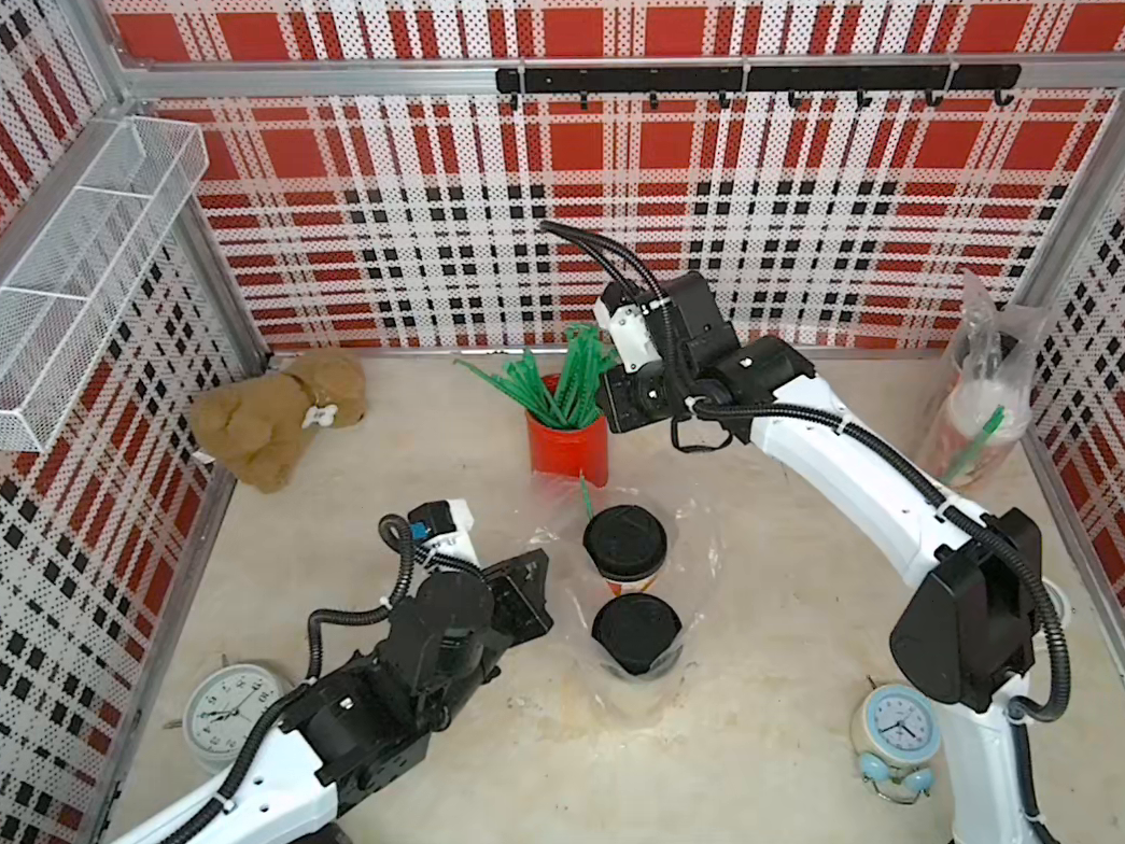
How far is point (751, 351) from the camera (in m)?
0.649
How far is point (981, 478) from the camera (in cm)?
98.8
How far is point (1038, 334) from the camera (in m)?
0.870
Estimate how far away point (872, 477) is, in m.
0.571
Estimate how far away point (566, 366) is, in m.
0.979
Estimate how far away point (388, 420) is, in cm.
114.6
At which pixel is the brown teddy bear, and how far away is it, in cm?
(331, 385), 105.3 cm
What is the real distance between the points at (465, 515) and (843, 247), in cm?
73.4
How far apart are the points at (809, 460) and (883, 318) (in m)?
0.734
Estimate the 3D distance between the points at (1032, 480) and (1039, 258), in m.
0.319
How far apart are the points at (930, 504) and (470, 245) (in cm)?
78.5
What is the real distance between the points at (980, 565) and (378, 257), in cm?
89.6
